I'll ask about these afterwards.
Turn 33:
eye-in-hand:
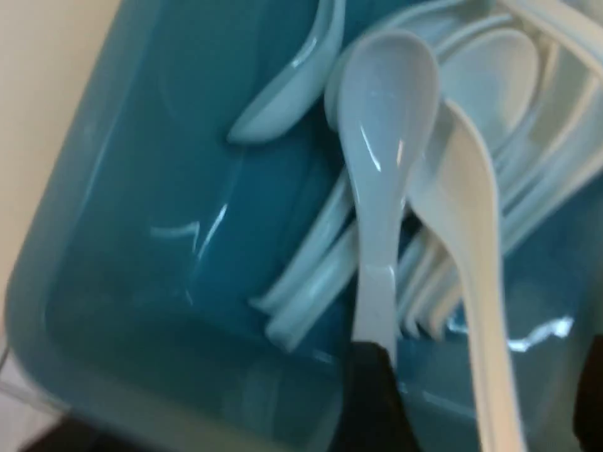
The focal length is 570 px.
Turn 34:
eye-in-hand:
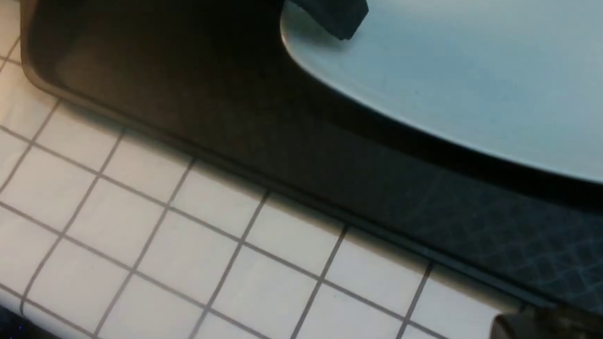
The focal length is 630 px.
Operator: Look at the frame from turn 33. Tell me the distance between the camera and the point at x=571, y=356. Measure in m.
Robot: 0.23 m
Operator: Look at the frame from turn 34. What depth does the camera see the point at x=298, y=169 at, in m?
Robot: 0.35 m
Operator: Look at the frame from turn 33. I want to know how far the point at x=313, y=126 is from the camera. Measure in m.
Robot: 0.24 m
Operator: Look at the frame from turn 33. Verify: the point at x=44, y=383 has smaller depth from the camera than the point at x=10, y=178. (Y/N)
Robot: Y
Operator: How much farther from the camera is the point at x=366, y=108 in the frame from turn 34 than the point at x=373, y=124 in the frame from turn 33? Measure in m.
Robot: 0.14 m
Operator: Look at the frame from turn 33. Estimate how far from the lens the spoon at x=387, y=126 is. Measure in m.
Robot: 0.22 m
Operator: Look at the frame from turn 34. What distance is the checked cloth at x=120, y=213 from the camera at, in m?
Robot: 0.36 m
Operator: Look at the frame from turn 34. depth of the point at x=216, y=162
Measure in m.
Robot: 0.36 m
